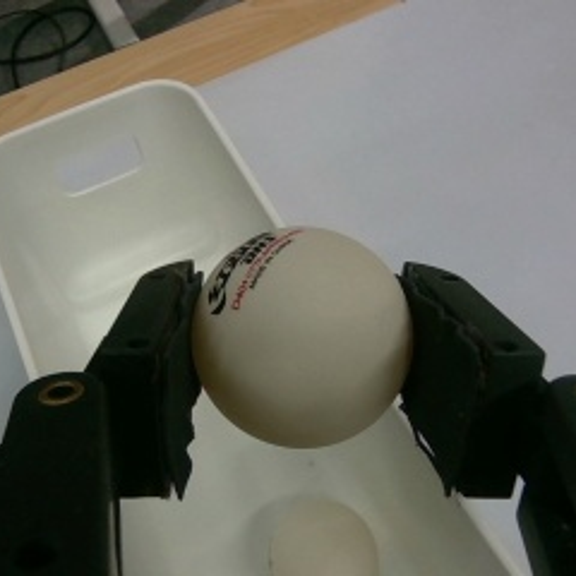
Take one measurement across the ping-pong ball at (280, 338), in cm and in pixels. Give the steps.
Real size ≈ 3.7 cm
Opposite edges: (193, 338), (409, 338)
Size in the image = 409 - 193 = 216 px
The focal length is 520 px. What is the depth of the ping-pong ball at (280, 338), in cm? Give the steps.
Distance = focal length · real size / size in the image = 520 · 3.7 / 216 = 8.9 cm
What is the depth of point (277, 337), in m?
0.082
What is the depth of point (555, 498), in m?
0.065
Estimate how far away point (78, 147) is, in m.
0.228
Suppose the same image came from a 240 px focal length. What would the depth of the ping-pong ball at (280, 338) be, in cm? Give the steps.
Distance = focal length · real size / size in the image = 240 · 3.7 / 216 = 4.1 cm
